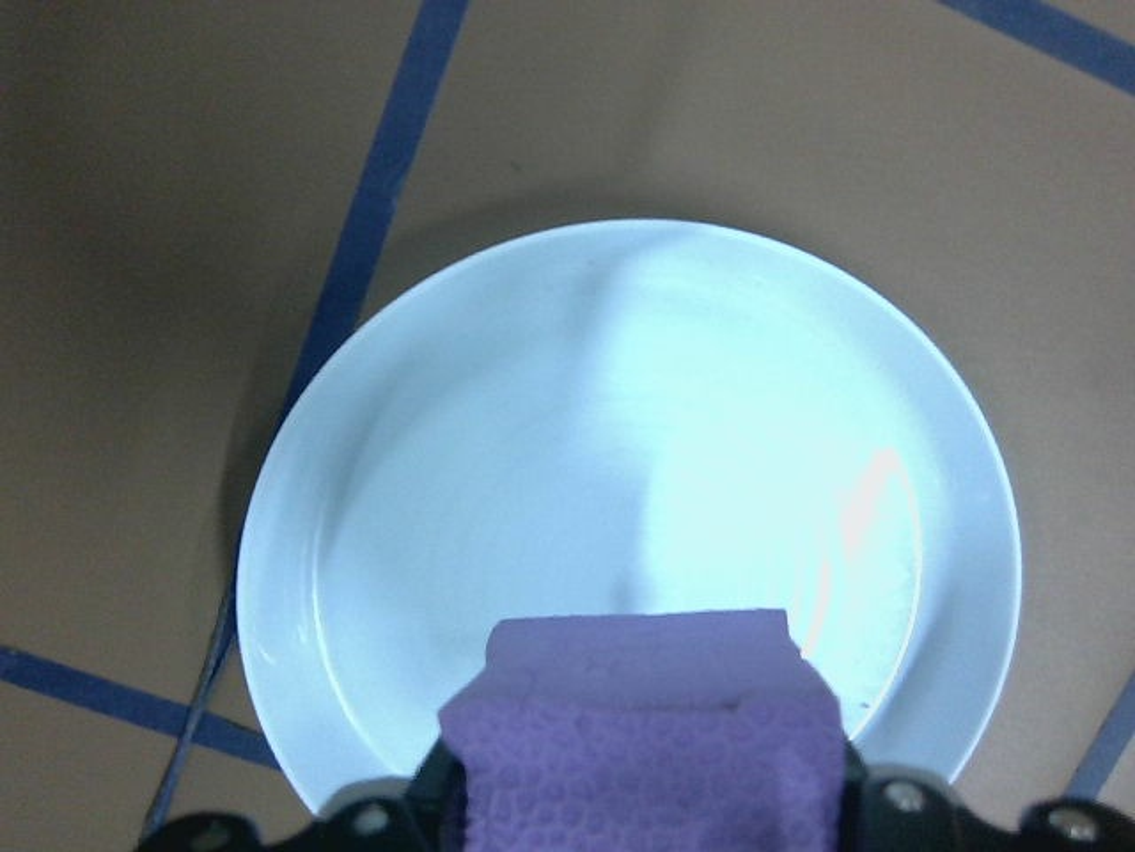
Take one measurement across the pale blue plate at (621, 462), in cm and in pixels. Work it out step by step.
Real span ≈ 19.8 cm
Edge pixels: (243, 528), (1009, 487)
Apparent span = sqrt((1009 - 243)^2 + (528 - 487)^2) = 767 px
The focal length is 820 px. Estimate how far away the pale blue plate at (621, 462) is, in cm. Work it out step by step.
Depth = focal length * real span / apparent span = 820 * 19.8 / 767 = 21.2 cm
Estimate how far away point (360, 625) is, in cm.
22.3
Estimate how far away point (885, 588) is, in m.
0.227
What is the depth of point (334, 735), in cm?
22.2
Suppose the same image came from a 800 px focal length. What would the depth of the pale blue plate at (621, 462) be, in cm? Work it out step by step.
Depth = focal length * real span / apparent span = 800 * 19.8 / 767 = 20.7 cm
